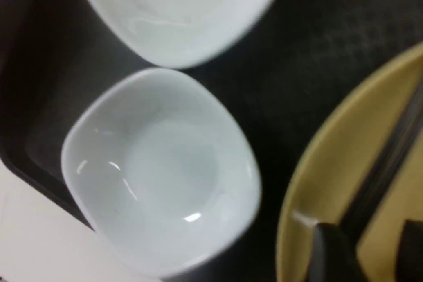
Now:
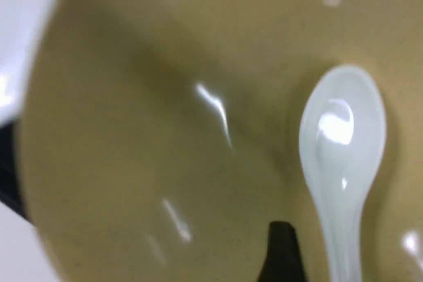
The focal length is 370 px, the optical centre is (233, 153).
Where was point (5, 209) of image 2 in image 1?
out of view
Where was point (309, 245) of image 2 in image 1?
out of view
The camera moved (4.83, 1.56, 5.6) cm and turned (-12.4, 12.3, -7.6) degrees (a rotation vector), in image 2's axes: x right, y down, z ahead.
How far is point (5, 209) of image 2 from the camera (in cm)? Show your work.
In image 1: out of view, so can't triangulate
Depth ≈ 23.2 cm
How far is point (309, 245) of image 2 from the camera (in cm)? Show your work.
In image 1: out of view, so can't triangulate
Depth ≈ 21.7 cm
